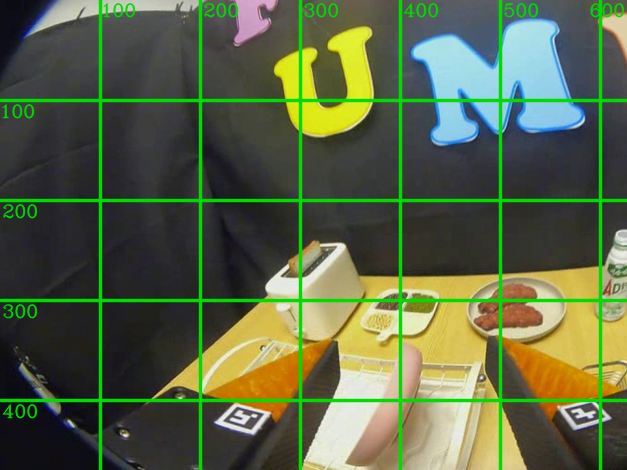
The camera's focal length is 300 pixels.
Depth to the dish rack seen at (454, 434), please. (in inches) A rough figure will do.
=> 8
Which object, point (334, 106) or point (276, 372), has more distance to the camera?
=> point (334, 106)
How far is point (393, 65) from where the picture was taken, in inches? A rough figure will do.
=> 24
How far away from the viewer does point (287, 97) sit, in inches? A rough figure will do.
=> 31
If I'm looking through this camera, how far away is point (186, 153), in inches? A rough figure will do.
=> 41
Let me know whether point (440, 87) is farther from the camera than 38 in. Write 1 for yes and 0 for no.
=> 0
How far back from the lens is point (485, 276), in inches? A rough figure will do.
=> 26
